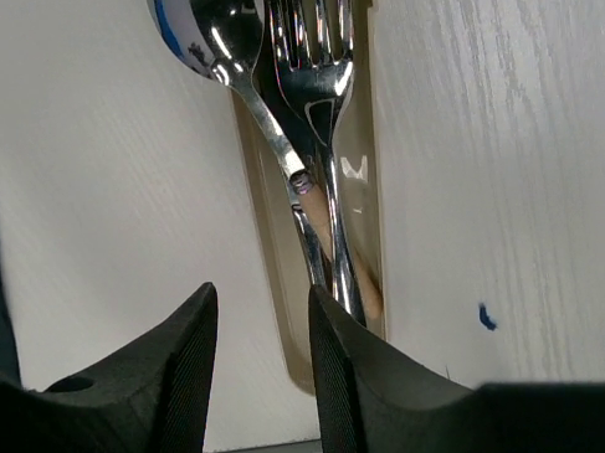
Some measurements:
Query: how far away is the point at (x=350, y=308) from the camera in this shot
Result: Approx. 204 mm
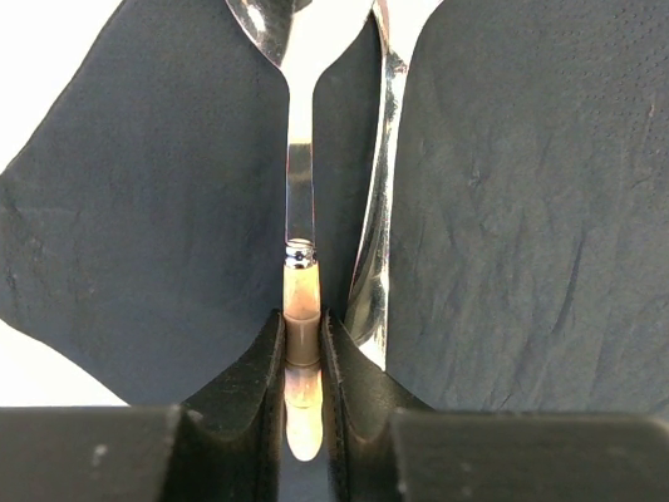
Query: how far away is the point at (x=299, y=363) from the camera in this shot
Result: Approx. 134 mm
